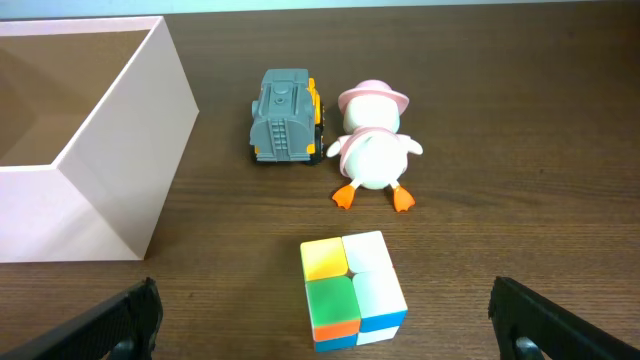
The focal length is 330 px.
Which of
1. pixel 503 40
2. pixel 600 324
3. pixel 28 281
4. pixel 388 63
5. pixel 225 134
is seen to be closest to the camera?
pixel 600 324

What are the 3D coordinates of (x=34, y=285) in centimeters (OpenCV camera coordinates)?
(-20.4, 7.7, 23.2)

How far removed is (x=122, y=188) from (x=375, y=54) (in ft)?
1.160

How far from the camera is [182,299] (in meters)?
0.222

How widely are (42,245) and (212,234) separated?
4.45 inches

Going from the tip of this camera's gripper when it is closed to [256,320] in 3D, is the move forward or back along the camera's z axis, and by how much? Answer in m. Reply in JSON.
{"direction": "forward", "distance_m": 0.117}

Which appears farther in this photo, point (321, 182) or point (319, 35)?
point (319, 35)

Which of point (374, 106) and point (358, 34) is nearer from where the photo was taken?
point (374, 106)

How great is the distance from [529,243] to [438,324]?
10.1 centimetres

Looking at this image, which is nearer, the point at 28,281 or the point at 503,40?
the point at 28,281

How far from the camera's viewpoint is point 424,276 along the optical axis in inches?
8.99

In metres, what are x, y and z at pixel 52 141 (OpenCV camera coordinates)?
(-0.278, -0.039, 0.337)

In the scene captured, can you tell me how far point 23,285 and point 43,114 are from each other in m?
0.218

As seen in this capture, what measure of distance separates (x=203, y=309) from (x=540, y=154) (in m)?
0.322

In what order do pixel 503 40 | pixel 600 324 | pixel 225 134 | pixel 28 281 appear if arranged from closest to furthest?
pixel 600 324
pixel 28 281
pixel 225 134
pixel 503 40

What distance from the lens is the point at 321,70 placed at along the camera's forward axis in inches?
16.44

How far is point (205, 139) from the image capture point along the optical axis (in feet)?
1.094

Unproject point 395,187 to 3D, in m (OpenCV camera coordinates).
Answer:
(0.064, 0.007, 0.265)

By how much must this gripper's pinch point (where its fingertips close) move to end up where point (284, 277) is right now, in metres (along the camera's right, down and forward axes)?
(-0.023, 0.035, 0.136)

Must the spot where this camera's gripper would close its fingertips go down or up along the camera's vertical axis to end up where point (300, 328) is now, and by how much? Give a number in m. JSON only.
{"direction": "down", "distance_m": 0.061}

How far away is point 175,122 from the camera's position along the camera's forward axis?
1.001ft

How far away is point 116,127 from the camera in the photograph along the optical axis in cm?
21.3

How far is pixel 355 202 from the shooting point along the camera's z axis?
274 millimetres

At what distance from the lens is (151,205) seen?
25.7 centimetres

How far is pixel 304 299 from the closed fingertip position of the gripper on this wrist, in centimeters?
13.4

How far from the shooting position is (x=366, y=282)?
174mm

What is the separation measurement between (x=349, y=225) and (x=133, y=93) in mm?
190
